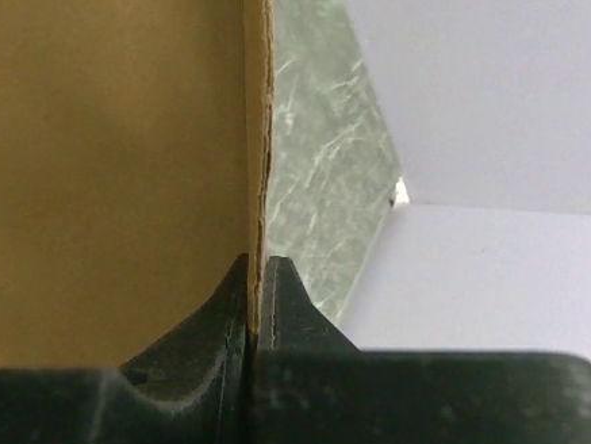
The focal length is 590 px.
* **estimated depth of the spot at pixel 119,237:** 18cm
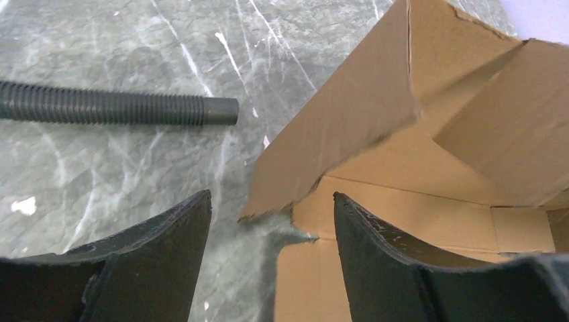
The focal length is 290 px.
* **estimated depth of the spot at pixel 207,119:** 24cm
